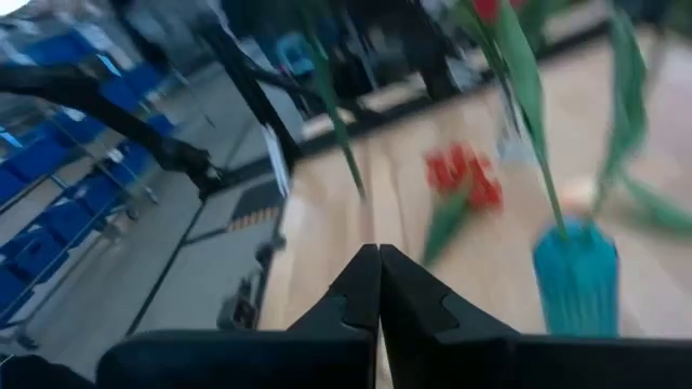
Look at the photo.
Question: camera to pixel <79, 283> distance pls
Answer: I'd say 292.4 cm.

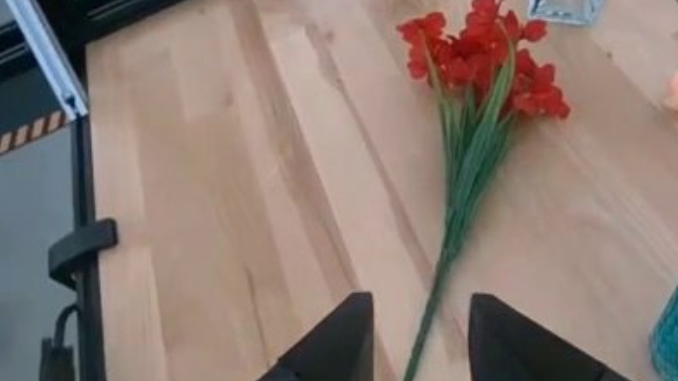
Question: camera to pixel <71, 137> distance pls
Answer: I'd say 54.1 cm.

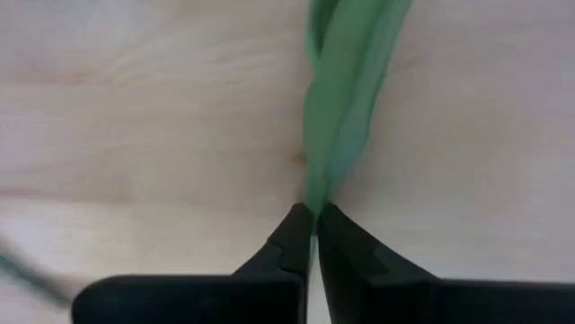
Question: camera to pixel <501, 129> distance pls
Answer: I'd say 9.4 cm.

